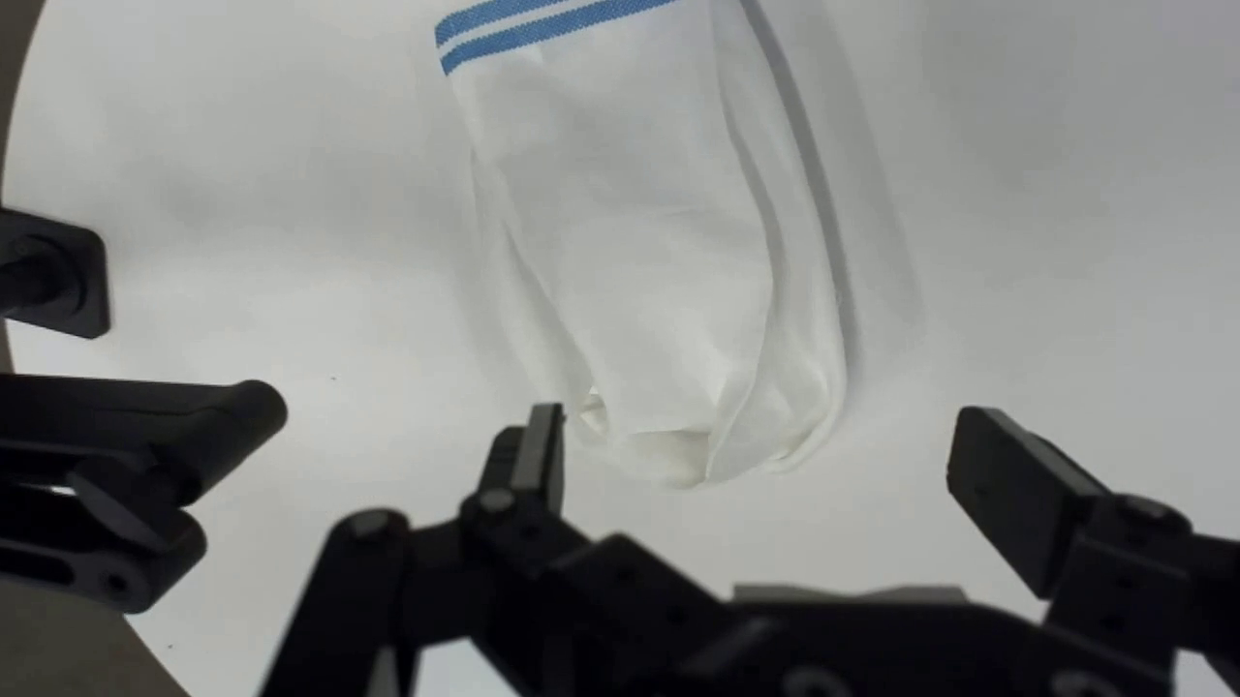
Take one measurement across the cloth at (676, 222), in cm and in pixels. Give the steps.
Physical size ≈ 17.7 cm
Edges: (478, 261), (812, 196)
Size in the image = √((812 − 478)² + (261 − 196)²) = 340 px
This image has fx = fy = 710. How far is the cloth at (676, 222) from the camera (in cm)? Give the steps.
Distance from the camera = focal length × physical size / size in the image = 710 × 17.7 / 340 = 37.0 cm
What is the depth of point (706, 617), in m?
0.085
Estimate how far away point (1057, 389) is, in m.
0.407
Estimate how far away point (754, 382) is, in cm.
35.5
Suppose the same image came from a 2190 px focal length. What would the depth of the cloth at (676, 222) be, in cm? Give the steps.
Distance from the camera = focal length × physical size / size in the image = 2190 × 17.7 / 340 = 114.0 cm
